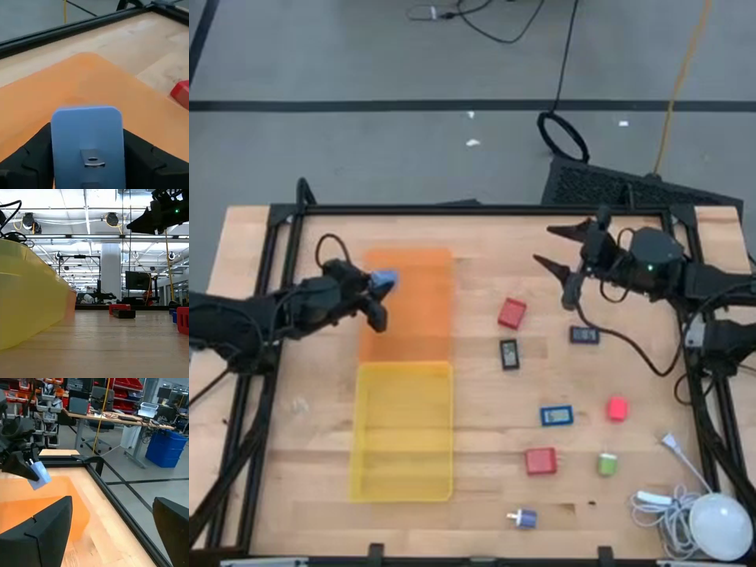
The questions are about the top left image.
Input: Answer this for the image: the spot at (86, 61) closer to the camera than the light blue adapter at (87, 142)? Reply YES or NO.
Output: NO
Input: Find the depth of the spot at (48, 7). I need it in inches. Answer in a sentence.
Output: Along the camera's viewing axis, the spot at (48, 7) is 109.3 in out.
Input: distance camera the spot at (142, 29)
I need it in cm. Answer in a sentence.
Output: Measured from the camera, the spot at (142, 29) is 51.8 cm away.
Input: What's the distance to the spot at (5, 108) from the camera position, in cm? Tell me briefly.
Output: The spot at (5, 108) is at a depth of 22.2 cm.
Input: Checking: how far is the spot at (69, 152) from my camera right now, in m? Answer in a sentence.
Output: From where the picture was taken, the spot at (69, 152) is about 0.075 m away.
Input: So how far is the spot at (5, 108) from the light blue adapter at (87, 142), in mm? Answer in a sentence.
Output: The distance separating the spot at (5, 108) and the light blue adapter at (87, 142) is roughly 182 mm.
